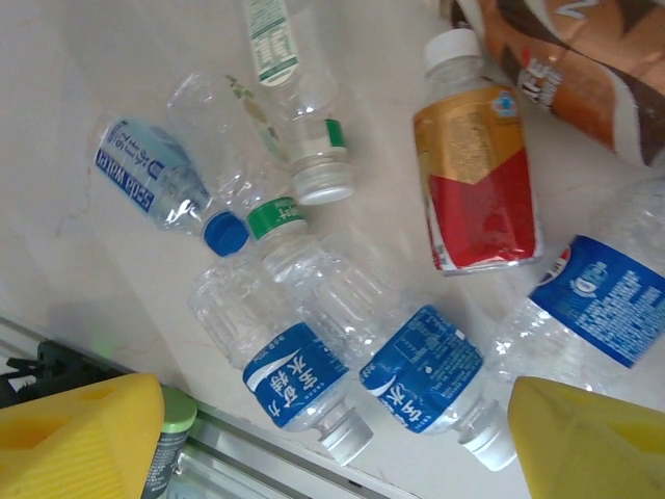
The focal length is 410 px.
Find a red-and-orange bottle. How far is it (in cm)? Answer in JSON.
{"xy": [477, 177], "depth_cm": 20.4}
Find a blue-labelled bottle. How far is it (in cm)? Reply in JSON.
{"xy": [285, 379], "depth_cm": 25.8}
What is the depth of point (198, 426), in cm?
37.8
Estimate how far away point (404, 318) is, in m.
0.237
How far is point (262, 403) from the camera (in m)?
0.269
